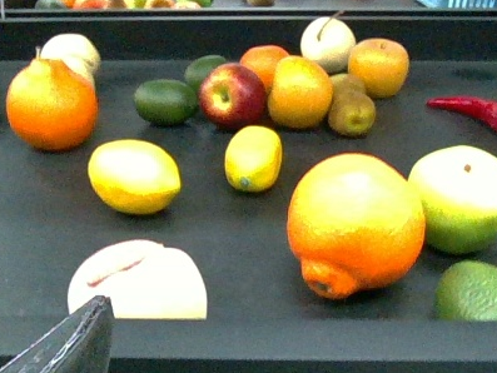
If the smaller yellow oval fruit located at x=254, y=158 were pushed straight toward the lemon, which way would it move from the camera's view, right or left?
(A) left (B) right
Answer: A
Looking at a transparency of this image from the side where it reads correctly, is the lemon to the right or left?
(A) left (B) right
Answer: A
